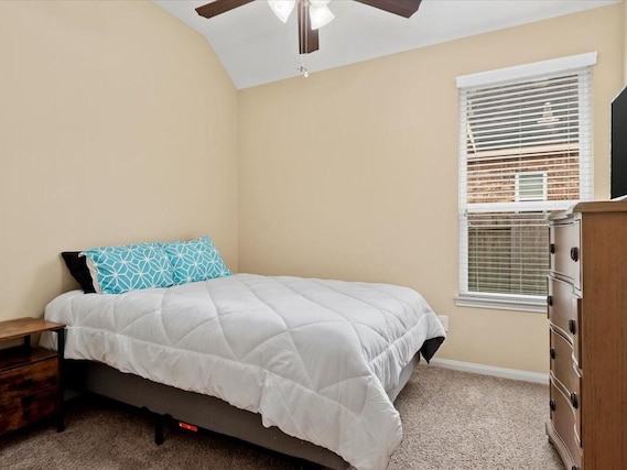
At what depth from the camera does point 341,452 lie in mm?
1441

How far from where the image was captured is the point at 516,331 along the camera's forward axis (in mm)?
2922

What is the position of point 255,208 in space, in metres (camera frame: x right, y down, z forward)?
(-0.61, -0.28, 4.00)

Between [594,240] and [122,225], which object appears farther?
[122,225]

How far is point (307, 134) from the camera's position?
3703mm

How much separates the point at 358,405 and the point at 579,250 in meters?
1.00

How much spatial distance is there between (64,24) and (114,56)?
1.19 ft

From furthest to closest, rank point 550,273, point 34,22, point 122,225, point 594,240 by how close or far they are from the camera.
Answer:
1. point 122,225
2. point 34,22
3. point 550,273
4. point 594,240

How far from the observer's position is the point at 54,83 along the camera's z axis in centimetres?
243

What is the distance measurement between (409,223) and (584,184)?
48.6 inches

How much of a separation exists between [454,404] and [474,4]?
2.78 m

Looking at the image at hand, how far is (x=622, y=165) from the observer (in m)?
1.85

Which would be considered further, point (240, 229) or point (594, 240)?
point (240, 229)

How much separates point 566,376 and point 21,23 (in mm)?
3440

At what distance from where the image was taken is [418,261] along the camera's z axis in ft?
10.6

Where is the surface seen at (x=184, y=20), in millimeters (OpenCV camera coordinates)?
(-1136, -1890, 3364)

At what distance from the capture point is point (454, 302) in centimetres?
312

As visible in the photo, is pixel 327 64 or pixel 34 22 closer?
pixel 34 22

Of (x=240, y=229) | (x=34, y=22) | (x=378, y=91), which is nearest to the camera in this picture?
(x=34, y=22)

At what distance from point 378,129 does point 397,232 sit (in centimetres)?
92

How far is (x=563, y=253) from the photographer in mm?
1696

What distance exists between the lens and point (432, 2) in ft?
9.46

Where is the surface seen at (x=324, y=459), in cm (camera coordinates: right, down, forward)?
(4, 90, 156)
